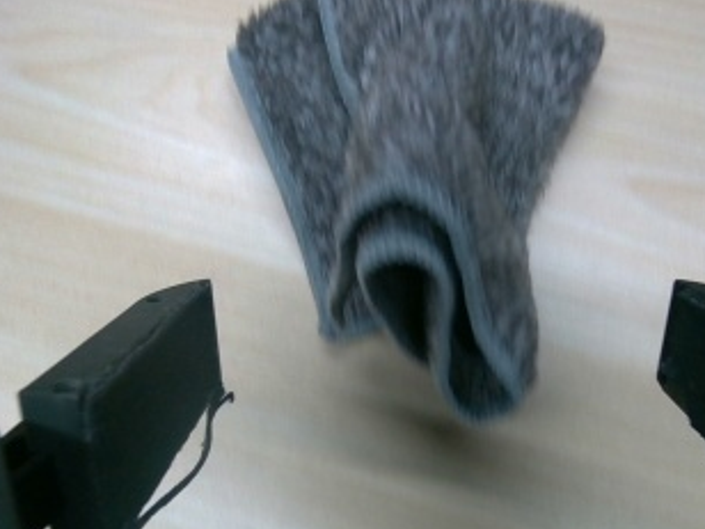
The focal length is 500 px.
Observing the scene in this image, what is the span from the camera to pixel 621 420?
0.456ft

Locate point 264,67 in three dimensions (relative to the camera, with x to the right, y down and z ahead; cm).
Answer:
(-3.2, -7.2, 18.6)

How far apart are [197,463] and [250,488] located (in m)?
0.018

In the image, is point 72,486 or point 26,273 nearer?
point 72,486

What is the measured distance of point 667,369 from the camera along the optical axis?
0.088 m

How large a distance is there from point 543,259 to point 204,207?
119mm

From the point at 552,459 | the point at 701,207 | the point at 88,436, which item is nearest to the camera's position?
the point at 88,436

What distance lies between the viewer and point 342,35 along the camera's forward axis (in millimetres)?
178

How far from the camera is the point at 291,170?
6.67 inches

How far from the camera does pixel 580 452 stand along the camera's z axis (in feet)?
0.450

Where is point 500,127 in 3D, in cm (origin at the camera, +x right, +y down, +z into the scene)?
(5.0, -4.6, 16.3)

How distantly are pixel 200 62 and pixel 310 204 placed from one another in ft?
0.299

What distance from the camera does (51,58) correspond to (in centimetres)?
21.7

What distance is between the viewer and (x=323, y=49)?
0.188 m

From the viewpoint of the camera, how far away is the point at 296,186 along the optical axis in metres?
0.167

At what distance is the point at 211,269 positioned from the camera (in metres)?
0.172

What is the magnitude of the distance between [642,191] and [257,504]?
160 mm

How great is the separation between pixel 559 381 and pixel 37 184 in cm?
19.5

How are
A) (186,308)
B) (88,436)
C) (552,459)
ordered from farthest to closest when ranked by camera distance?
1. (552,459)
2. (186,308)
3. (88,436)

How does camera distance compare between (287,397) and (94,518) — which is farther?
(287,397)

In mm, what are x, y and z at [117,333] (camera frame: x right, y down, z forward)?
(-33, 10, 74)

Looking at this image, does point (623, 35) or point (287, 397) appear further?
point (623, 35)

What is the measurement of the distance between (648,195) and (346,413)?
126 mm
